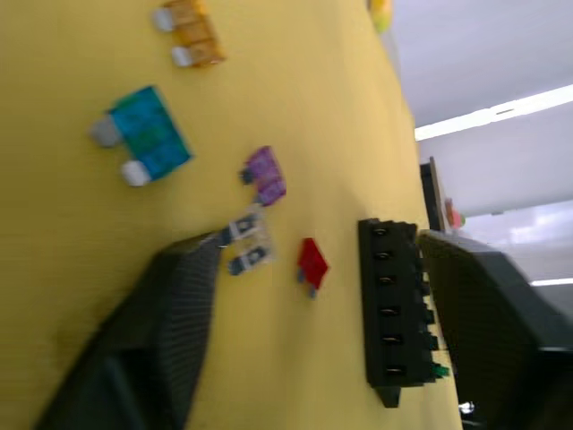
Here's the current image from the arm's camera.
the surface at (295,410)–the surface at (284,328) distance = 2.8 cm.
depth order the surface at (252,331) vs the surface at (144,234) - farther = The surface at (252,331).
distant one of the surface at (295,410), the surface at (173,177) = The surface at (295,410).
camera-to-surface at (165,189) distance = 8.7 cm.
